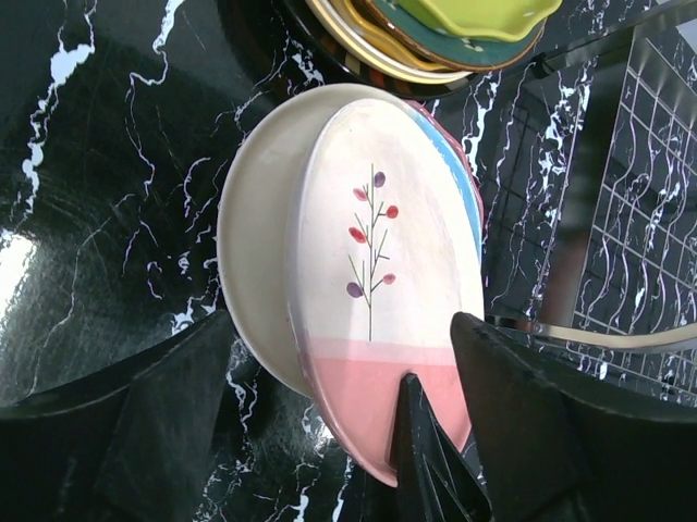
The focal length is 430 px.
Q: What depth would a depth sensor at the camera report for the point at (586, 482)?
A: 65 millimetres
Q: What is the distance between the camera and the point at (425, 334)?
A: 238 millimetres
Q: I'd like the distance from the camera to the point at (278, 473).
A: 298 millimetres
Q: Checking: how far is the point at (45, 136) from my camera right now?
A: 225 millimetres
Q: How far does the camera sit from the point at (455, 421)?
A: 252 millimetres
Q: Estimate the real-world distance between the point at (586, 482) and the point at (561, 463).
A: 6 millimetres
